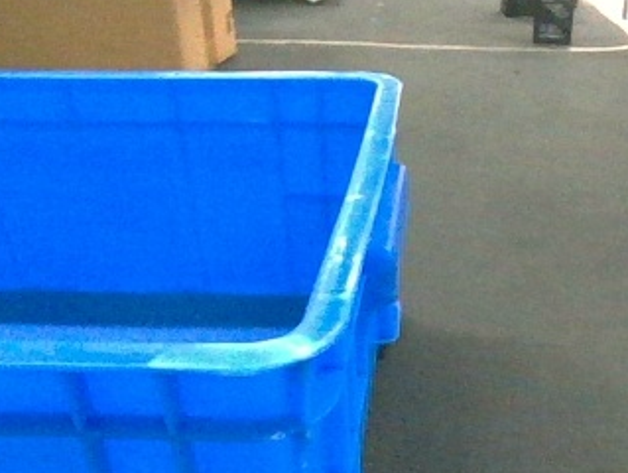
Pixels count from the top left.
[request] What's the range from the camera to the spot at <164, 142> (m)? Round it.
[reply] Approx. 0.54 m.
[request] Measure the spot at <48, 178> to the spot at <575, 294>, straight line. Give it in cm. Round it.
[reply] Approx. 39 cm.
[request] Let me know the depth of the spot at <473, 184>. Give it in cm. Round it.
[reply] Approx. 83 cm.
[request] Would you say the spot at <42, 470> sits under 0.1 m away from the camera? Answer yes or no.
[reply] No.
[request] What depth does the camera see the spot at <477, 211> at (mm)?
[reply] Approx. 762 mm.
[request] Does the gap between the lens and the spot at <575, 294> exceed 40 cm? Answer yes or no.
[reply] Yes.
